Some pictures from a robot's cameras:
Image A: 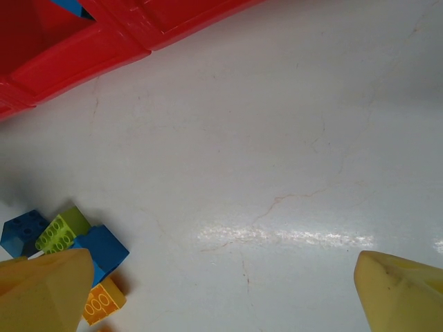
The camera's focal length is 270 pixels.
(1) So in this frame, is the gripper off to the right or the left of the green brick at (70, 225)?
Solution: right
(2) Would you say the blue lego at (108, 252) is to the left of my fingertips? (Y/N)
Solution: Y
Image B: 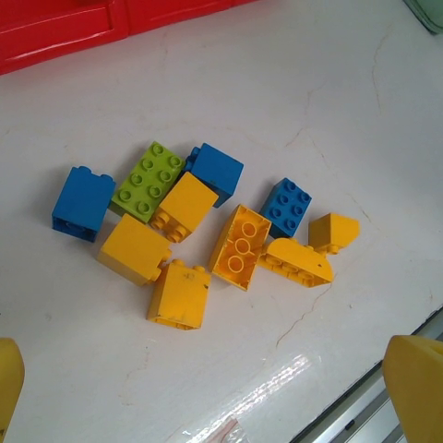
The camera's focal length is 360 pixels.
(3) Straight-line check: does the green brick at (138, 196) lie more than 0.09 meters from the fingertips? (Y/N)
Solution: Y
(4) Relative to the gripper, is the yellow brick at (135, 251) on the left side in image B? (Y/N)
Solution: Y
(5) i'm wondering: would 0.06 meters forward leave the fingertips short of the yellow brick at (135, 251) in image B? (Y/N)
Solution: Y
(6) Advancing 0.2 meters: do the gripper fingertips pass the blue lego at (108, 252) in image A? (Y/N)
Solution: Y
